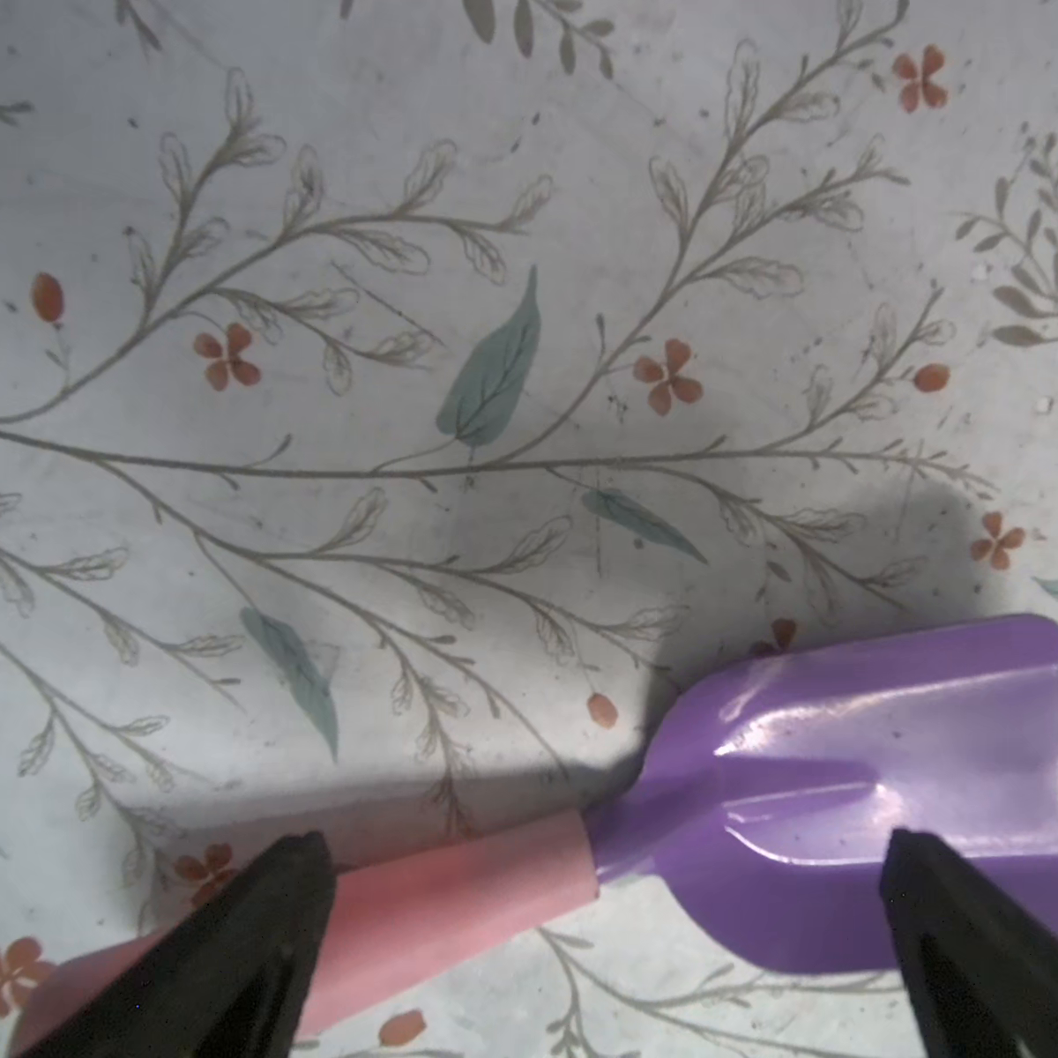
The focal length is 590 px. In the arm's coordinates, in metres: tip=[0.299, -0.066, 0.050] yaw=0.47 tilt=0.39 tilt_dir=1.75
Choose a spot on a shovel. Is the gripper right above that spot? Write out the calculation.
Shovel: pixel (808, 751)
Going straight down, the gripper lands at: (578, 755)
Gap right in the image ≈ 0.050 m
Gap up in the image ≈ 0.001 m
Image right, in the arm's axes = (cos(yaw), sin(yaw)) = (cos(0.47), sin(0.47)) = (0.892, 0.453)
Image up, in the arm's axes = (-sin(yaw), cos(yaw)) = (-0.453, 0.892)
Move = gap right × image right + gap up × image up = 0.050 × (0.892, 0.453) + 0.001 × (-0.453, 0.892) = (0.044, 0.024) m
Target = tip + move = (0.299, -0.066) + (0.044, 0.024) = (0.343, -0.042) m
Length of the move = √(0.044² + 0.024²) = 0.050 m
Lined up (within 0.02 m)? 0.050 ≥ 0.02, so no
